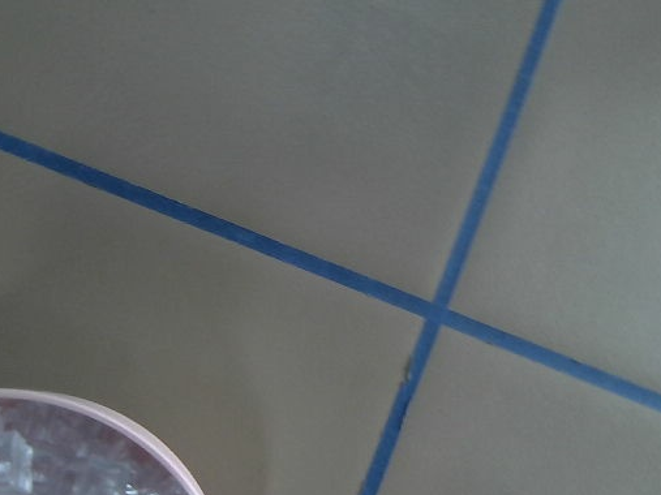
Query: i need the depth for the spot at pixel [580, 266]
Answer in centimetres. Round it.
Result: 37
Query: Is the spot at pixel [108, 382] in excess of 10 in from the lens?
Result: yes
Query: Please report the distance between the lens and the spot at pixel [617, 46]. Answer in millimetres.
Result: 383
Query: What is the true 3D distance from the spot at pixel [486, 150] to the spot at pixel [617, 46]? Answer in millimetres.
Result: 106
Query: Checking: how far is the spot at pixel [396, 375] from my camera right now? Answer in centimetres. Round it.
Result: 36
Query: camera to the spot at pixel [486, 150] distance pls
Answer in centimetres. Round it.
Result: 37
